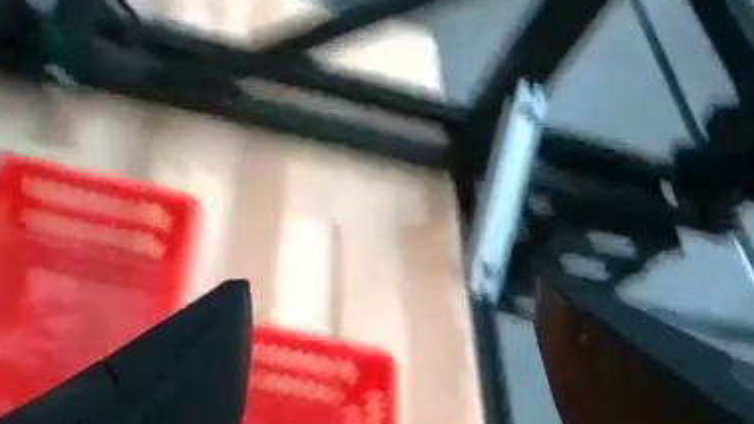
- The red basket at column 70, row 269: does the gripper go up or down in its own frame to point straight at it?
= down
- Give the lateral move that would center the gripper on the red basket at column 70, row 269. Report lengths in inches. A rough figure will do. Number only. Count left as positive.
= +6
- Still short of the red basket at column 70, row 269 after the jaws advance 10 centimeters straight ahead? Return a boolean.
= True
